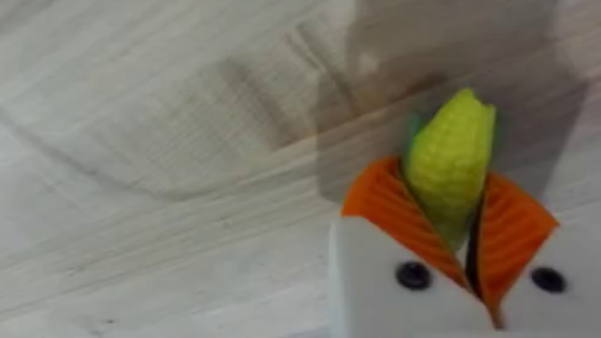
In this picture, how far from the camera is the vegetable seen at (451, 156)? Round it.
18 cm, roughly.

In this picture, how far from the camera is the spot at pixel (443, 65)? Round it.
18 cm, roughly.

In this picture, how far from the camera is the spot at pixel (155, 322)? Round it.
29 cm, roughly.

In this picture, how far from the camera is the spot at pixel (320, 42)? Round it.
18 cm, roughly.

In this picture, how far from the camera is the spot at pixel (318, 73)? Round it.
19 cm, roughly.

